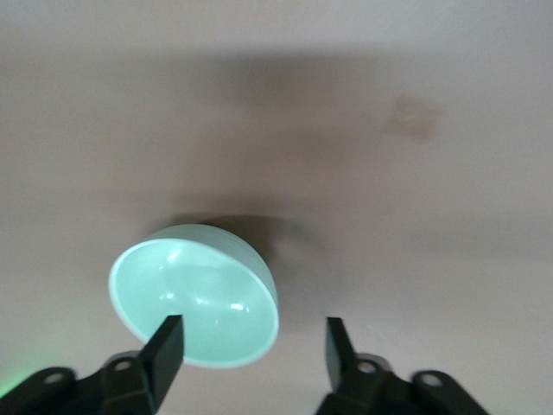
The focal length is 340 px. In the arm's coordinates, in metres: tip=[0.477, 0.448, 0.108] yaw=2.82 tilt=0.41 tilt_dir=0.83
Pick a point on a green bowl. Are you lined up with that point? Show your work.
Green bowl: pixel (194, 271)
Spot straight below the gripper: (288, 217)
Error right in the image ≈ -0.081 m
Error up in the image ≈ -0.055 m
Image right, in the arm's axes = (cos(yaw), sin(yaw)) = (cos(2.82), sin(2.82)) = (-0.949, 0.316)
Image up, in the arm's axes = (-sin(yaw), cos(yaw)) = (-0.316, -0.949)
Move = error right × image right + error up × image up = -0.081 × (-0.949, 0.316) + (-0.055) × (-0.316, -0.949) = (0.094, 0.027) m
New position = tip + move = (0.477, 0.448) + (0.094, 0.027) = (0.571, 0.475) m
Length of the move = √(0.094² + 0.027²) = 0.098 m
Lined up (within 0.02 m)? 0.098 ≥ 0.02, so no
